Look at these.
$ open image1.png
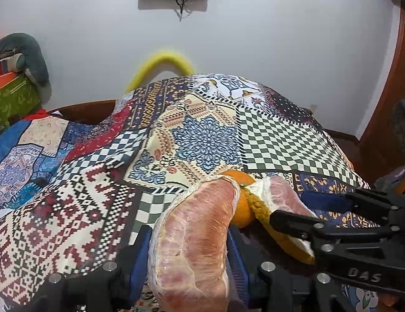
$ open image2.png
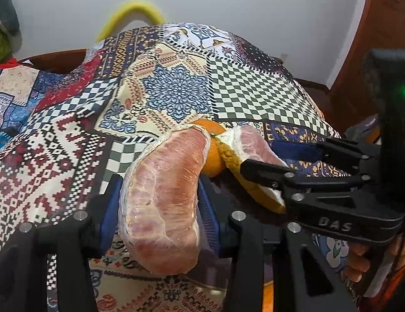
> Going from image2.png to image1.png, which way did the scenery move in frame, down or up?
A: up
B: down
B
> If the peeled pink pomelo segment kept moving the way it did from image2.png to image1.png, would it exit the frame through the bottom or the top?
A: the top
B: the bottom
B
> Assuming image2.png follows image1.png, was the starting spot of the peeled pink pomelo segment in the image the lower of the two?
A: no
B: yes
B
